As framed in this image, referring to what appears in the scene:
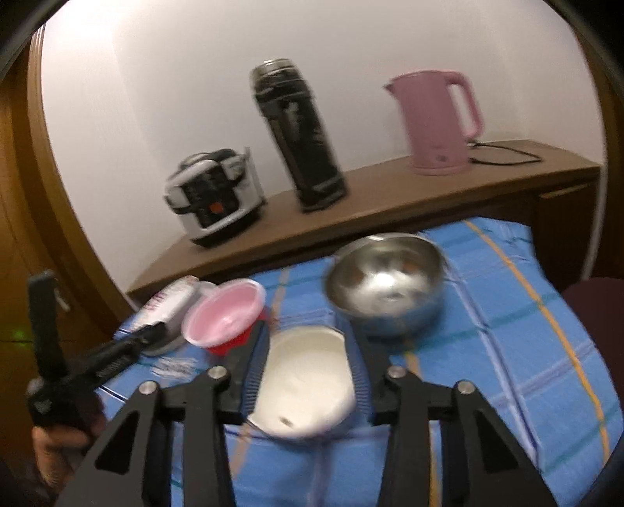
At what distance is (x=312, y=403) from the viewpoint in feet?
0.636

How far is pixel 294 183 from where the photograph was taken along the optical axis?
0.459 metres

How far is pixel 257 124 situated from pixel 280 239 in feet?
1.596

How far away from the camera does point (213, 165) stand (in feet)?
1.508

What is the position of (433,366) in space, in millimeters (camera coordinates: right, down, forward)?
(113, 88, 176)

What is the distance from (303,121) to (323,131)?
0.174 feet

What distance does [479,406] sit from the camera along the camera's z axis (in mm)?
51

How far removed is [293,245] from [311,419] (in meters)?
0.302

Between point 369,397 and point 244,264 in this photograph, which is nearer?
point 369,397

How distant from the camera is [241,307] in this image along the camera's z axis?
0.337 m

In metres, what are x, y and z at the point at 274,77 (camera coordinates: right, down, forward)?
(-0.057, -0.361, 0.346)

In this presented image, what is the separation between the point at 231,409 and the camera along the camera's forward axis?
2.45 inches

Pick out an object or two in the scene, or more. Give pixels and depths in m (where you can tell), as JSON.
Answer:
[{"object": "steel bowl", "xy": [387, 283], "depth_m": 0.257}, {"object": "blue checked cloth", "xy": [507, 351]}, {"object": "white bowl", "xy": [304, 387], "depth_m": 0.213}]

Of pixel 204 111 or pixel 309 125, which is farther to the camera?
pixel 204 111

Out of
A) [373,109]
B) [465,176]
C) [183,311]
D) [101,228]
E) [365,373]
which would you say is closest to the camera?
[365,373]

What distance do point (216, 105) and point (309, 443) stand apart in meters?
0.889

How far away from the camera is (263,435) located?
17.6cm

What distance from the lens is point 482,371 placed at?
0.146 meters
